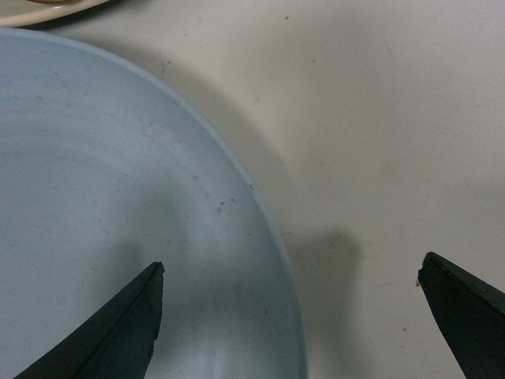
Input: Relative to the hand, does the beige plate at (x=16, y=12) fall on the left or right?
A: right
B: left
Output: B
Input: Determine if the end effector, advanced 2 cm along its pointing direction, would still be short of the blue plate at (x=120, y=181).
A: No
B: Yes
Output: B
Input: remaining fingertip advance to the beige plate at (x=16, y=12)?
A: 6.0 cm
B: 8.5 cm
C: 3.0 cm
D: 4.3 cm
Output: A
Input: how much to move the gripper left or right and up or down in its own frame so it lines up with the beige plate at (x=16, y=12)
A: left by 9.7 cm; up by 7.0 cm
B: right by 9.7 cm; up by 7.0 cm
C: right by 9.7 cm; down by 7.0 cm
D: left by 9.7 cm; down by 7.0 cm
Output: A
